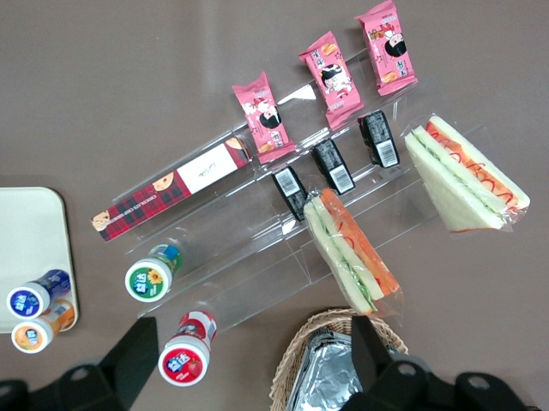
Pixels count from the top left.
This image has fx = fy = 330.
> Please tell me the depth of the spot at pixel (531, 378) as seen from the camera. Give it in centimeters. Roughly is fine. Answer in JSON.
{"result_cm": 64}
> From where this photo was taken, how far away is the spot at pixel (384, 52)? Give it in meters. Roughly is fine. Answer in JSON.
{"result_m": 0.47}
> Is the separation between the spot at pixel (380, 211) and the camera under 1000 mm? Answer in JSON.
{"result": true}
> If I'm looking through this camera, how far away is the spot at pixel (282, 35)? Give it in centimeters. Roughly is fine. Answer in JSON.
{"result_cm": 52}
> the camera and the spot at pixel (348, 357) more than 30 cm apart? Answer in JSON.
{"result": true}
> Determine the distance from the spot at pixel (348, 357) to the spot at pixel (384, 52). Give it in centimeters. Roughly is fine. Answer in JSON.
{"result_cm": 49}
